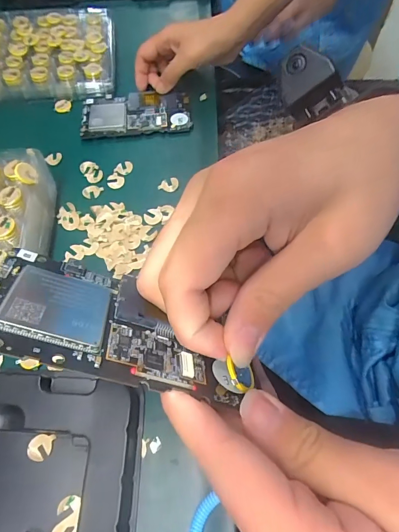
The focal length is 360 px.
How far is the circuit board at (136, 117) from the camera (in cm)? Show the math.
Edges: (81, 118), (190, 110)
Real size ≈ 12.6 cm
Apparent size = √((190 - 81)² + (118 - 110)²) = 109 px
Distance from the camera = focal length × real size / apparent size = 360 × 12.6 / 109 = 41.6 cm
